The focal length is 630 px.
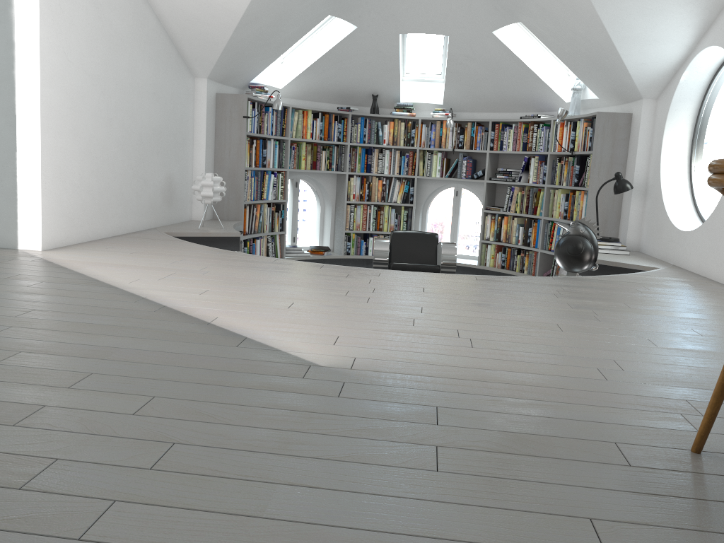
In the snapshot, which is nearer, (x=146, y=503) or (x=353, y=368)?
(x=146, y=503)

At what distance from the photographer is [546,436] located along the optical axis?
1.64m

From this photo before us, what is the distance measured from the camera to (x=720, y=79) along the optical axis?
16741mm

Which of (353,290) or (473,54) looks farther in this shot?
(473,54)

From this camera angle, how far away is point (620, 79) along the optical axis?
19.6ft

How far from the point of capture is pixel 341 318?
2.77 meters

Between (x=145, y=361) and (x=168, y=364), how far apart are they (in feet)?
0.27

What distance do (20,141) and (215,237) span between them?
197 centimetres

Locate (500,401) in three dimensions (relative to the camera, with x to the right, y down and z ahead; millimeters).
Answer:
(412, 444, 1866)

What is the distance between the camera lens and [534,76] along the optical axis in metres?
7.24

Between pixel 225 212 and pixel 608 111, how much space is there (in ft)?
14.2

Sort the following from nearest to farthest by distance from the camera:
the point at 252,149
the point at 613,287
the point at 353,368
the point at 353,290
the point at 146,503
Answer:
the point at 146,503 → the point at 353,368 → the point at 353,290 → the point at 613,287 → the point at 252,149

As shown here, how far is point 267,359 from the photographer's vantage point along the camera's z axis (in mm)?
2134

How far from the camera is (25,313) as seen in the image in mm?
2539

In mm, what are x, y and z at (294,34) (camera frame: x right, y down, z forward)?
(-711, -2298, 6595)

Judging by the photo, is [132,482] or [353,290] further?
[353,290]

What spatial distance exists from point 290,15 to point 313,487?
5471mm

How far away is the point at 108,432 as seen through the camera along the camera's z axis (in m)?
1.51

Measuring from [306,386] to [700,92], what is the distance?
5.18 m

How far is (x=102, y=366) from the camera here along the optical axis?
6.46ft

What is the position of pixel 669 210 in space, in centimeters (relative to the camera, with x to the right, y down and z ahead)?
(274, -38, 558)

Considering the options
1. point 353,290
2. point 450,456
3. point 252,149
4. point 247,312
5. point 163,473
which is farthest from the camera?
point 252,149

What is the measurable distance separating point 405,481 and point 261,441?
0.37 meters
